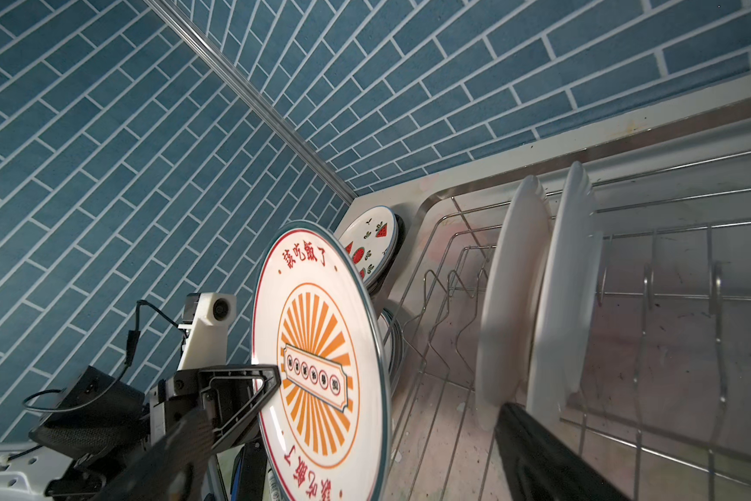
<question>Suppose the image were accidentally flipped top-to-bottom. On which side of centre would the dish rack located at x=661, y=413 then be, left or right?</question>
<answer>right</answer>
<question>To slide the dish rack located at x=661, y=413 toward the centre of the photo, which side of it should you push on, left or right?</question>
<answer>right</answer>
